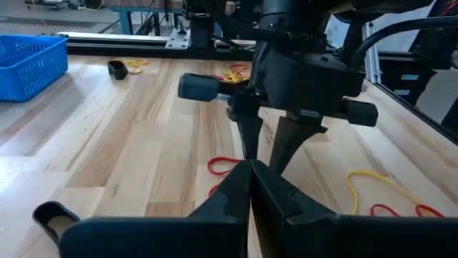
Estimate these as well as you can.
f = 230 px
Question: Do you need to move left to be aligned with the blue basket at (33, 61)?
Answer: Yep.

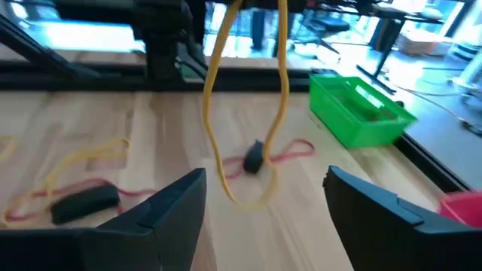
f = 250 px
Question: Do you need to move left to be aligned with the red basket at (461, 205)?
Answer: Nope.

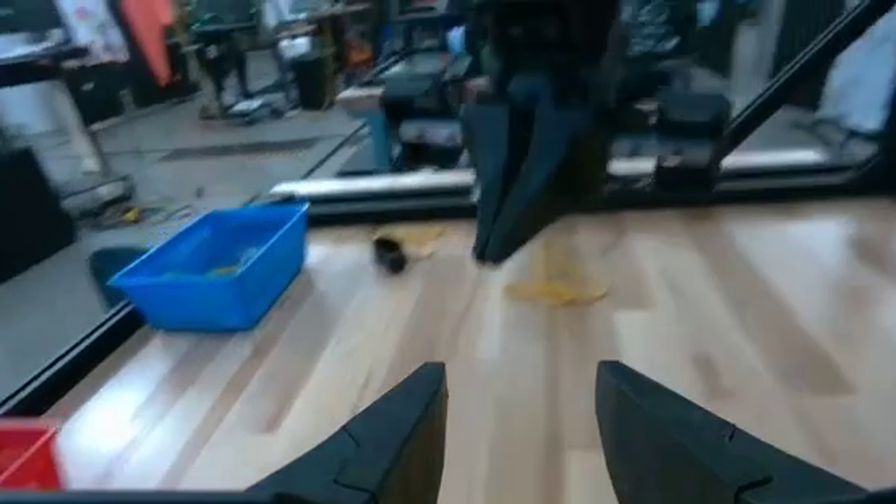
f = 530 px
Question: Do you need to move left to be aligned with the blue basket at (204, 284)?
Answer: Yep.

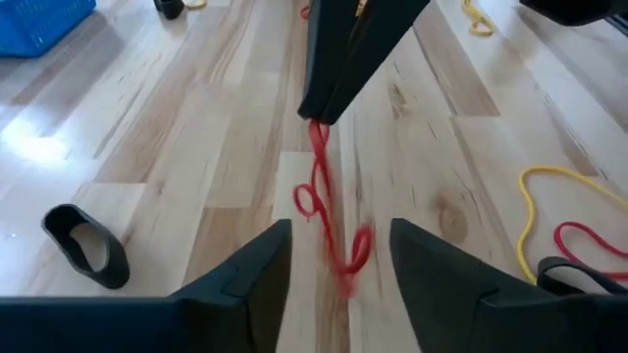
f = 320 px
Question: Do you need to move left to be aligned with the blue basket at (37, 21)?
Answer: Yep.

